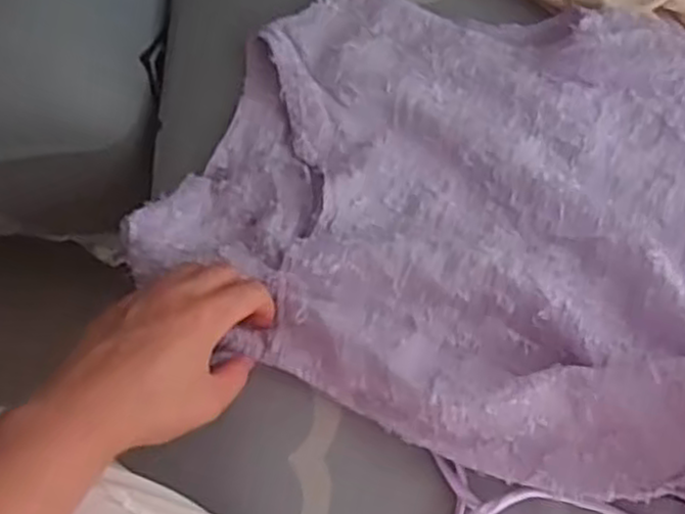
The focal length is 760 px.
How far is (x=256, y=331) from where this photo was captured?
1.726 ft

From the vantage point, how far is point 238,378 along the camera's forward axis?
493 mm

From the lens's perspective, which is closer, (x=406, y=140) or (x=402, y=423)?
(x=402, y=423)

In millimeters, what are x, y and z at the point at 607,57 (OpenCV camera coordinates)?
(208, -156, 573)

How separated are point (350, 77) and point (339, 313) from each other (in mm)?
198

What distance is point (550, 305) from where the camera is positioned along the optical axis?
476 mm

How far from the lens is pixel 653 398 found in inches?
17.37

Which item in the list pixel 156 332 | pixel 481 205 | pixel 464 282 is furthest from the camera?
pixel 481 205

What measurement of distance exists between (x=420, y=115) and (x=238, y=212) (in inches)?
6.02

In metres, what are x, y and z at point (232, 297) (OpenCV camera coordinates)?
(-0.063, 0.025, 0.473)

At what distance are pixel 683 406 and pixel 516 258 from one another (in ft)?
0.474

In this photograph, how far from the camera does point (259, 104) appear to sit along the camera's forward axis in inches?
24.12

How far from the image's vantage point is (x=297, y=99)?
0.598 m

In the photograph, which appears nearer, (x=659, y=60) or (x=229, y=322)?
(x=229, y=322)

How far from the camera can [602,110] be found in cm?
57.1

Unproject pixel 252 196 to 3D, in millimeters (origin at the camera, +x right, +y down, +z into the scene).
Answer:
(-62, -43, 572)

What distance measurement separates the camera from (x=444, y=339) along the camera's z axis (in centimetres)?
50.4

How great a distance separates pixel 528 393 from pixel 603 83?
278 mm

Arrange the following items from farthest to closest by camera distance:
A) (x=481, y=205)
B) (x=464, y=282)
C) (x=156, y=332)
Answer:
(x=481, y=205) → (x=464, y=282) → (x=156, y=332)

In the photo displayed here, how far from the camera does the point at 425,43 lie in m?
0.626

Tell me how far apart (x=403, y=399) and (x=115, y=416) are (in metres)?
0.165

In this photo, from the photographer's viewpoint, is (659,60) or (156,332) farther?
(659,60)

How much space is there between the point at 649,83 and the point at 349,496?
0.381 metres
